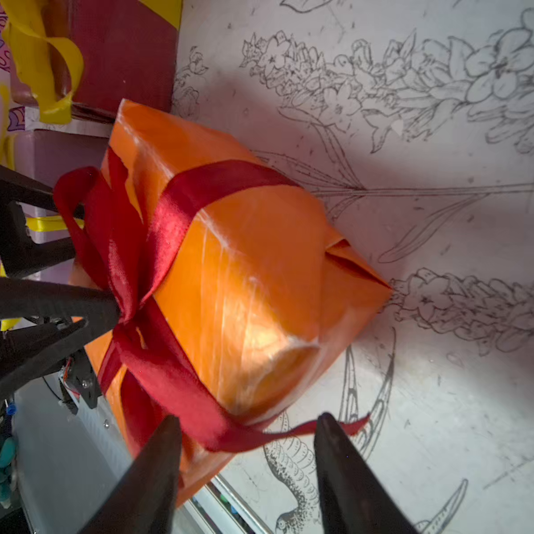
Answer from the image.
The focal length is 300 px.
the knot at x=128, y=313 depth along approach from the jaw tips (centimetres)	4.2
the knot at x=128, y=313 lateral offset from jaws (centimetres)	5.1 to the left
